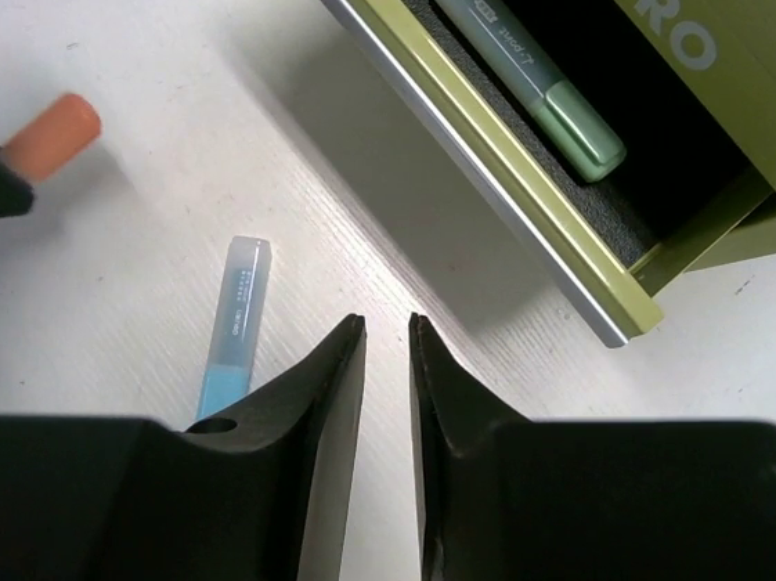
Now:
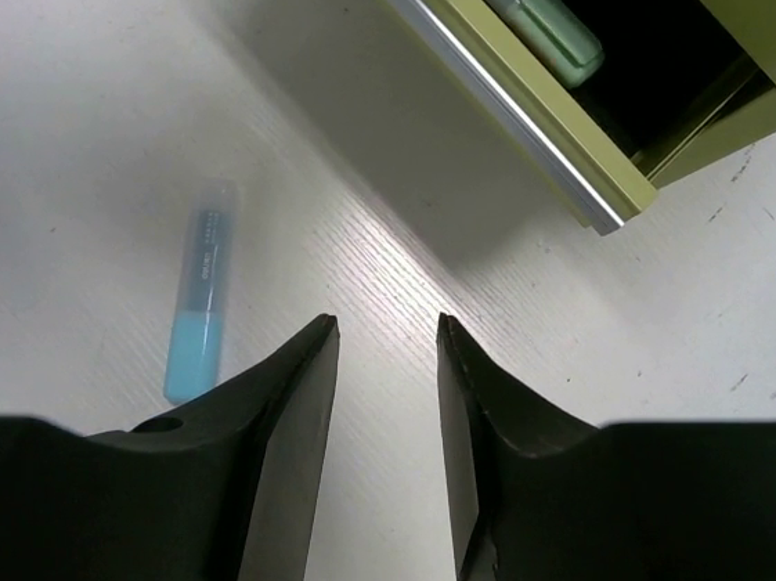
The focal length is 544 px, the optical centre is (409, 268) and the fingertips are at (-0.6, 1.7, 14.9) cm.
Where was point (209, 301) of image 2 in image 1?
[239, 355]
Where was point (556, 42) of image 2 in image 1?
[578, 139]
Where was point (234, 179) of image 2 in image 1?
[267, 237]
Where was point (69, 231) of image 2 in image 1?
[115, 281]
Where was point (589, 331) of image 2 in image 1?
[604, 399]
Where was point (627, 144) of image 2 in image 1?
[644, 238]
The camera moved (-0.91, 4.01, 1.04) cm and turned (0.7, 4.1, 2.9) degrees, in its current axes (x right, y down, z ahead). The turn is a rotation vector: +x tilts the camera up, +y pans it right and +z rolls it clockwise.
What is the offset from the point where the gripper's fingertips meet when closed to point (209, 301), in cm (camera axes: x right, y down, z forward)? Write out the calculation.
In image 1: (239, 355)
Lens distortion: small
Without the rotation = (239, 355) rotated by (-0.7, -4.1, -2.9) degrees = (200, 374)
Shift in y = 374 - 301 = 73 px
Pixels from centre = 374 - 268 = 106 px
Depth = (focal length × move down - pixels from centre × move ahead) / shift = (544 × 4.01 - 106 × 1.04) / 73 = (2181.44 - 110.24) / 73 = 2071.2 / 73 = 28.4 cm
Right of the camera = (x - centre x) × depth / focal length = (209 - 409) × 28.4 / 544 = -10.4 cm
Down from the camera = (y - centre y) × depth / focal length = (301 - 268) × 28.4 / 544 = 1.7 cm
From the fingertips = (right, down, depth) - fingertips = (-10.4, 1.7, 28.4) - (-0.6, 1.7, 14.9) = (-9.8, 0.0, 13.5) cm
Would the fingertips close on that exact spot? no
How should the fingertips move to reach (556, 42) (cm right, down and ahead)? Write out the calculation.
In image 1: (578, 139)
Lens distortion: small
Without the rotation = (578, 139) rotated by (-0.7, -4.1, -2.9) degrees = (529, 141)
Shift in y = 141 - 42 = 99 px
Pixels from centre = 141 - 268 = -127 px
Depth = (focal length × move down - pixels from centre × move ahead) / shift = (544 × 4.01 - (-127) × 1.04) / 99 = (2181.44 - (-132.08)) / 99 = 2313.52 / 99 = 23.4 cm
Right of the camera ≈ 6.4 cm
Down from the camera ≈ -9.8 cm
From the fingertips = (right, down, depth) - fingertips = (6.4, -9.8, 23.4) - (-0.6, 1.7, 14.9) = (7.0, -11.5, 8.5) cm
Would the fingertips close on that exact spot? no
